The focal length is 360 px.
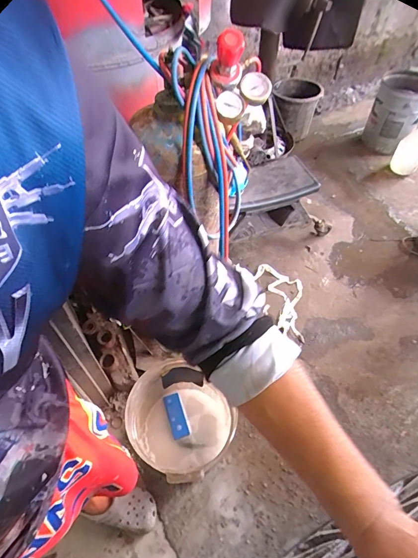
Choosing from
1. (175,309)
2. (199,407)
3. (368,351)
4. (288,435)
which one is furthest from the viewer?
(368,351)

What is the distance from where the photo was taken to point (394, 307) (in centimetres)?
155.0

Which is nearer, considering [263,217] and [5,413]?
[5,413]

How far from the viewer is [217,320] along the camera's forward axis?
1.015ft

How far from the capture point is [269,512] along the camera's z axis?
44.00 inches

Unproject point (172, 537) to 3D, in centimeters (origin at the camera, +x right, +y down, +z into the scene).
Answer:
(-11.2, 78.8, 107.6)

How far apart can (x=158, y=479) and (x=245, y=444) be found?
31.3 centimetres

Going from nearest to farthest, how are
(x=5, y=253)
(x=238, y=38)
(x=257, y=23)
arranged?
(x=5, y=253) < (x=238, y=38) < (x=257, y=23)

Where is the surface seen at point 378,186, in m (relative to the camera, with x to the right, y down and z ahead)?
(0.979, -0.535, 2.075)

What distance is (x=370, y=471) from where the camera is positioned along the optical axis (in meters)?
0.319

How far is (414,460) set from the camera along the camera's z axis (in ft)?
3.972

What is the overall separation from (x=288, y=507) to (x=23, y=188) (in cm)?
126.6

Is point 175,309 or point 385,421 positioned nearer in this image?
point 175,309

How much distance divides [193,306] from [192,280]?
0.078 feet

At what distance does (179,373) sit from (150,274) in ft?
3.190

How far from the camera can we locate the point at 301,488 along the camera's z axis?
114.4 centimetres

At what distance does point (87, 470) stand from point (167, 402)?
0.733 metres

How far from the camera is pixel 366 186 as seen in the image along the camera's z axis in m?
2.139

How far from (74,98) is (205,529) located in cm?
125.6

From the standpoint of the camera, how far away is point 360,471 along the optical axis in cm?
31.5

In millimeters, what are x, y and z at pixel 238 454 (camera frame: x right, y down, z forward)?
(101, 599, 1209)

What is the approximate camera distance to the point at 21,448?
33.6cm

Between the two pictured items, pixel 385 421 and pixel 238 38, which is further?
pixel 385 421
